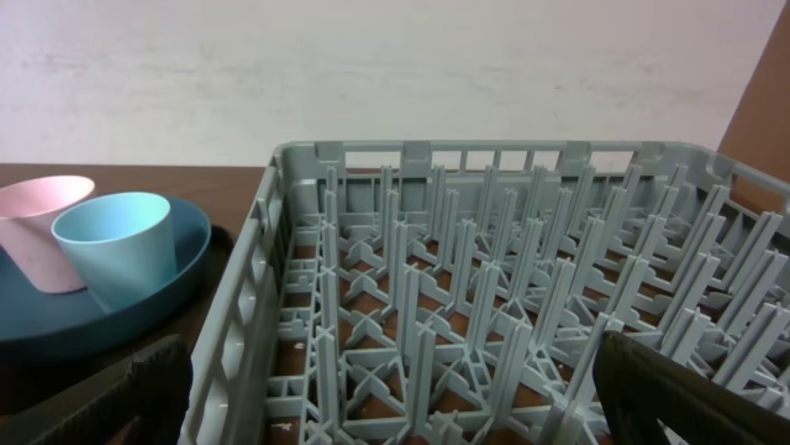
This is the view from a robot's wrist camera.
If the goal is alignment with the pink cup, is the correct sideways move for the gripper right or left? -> Left.
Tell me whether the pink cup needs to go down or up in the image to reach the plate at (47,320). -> Down.
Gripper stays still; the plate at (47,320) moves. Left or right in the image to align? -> Right.
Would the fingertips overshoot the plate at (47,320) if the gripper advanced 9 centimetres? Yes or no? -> No.
